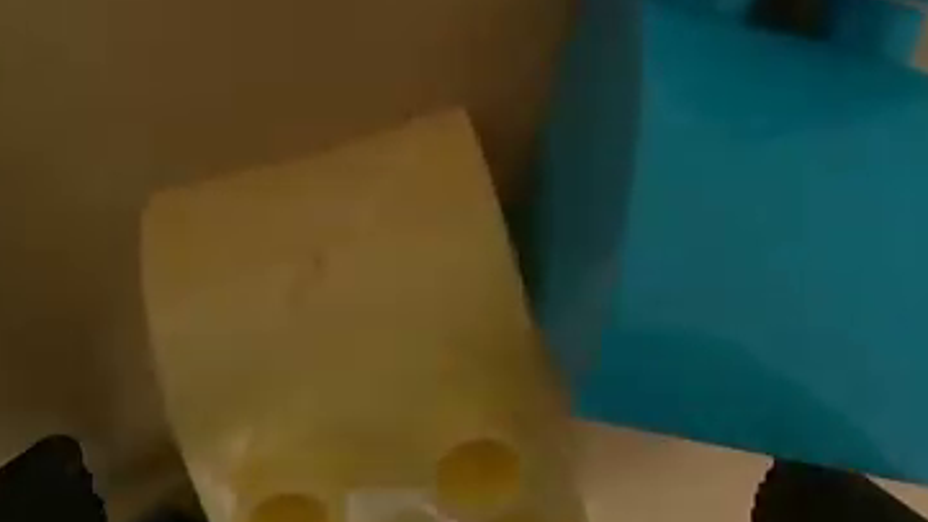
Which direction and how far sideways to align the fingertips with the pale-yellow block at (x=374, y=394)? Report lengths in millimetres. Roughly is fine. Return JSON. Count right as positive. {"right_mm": -4}
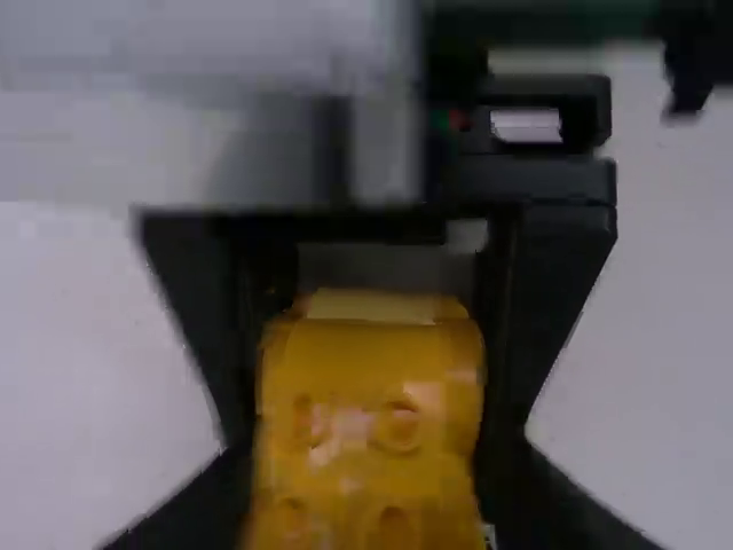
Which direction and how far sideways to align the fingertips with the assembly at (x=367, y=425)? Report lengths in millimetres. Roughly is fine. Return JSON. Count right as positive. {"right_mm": -2}
